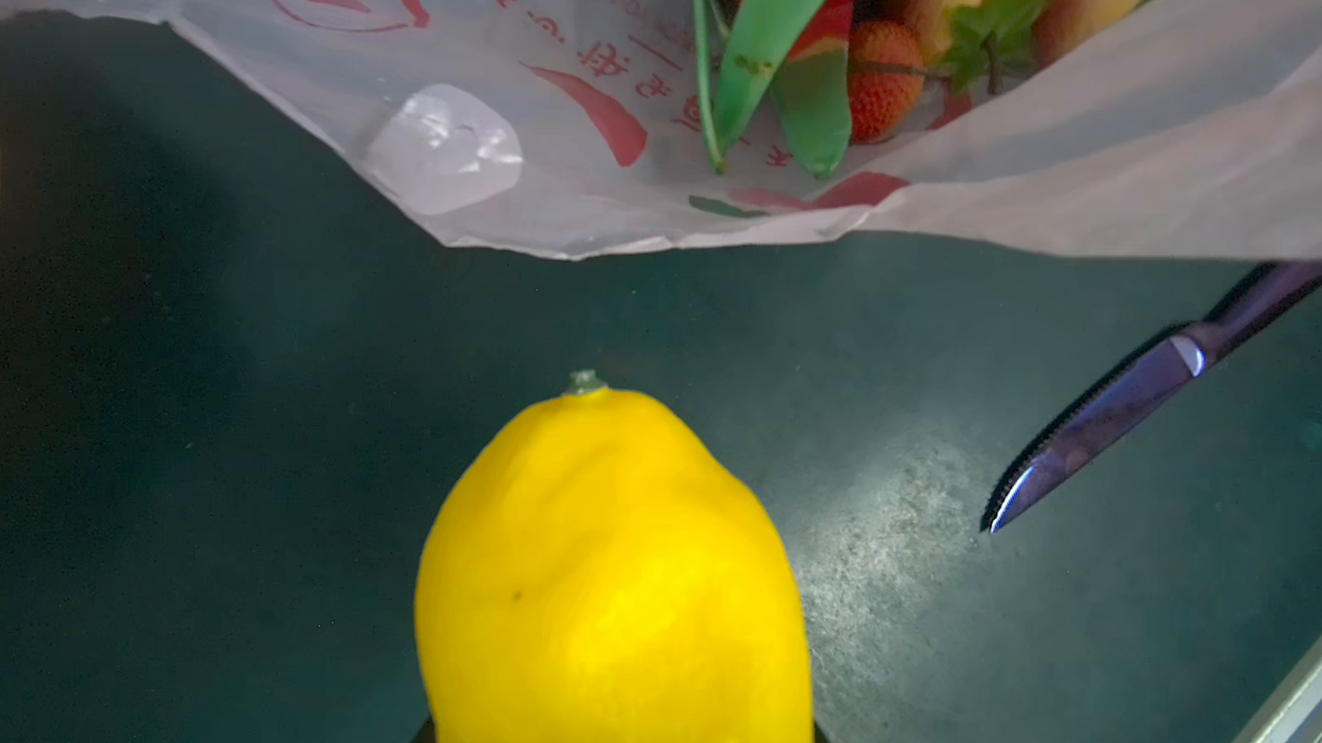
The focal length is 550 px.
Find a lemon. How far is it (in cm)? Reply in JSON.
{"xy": [612, 635], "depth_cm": 7.1}
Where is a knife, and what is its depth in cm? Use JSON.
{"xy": [1108, 413], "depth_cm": 22.4}
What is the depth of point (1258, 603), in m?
0.23
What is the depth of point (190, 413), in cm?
20.6
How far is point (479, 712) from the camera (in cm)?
7.5
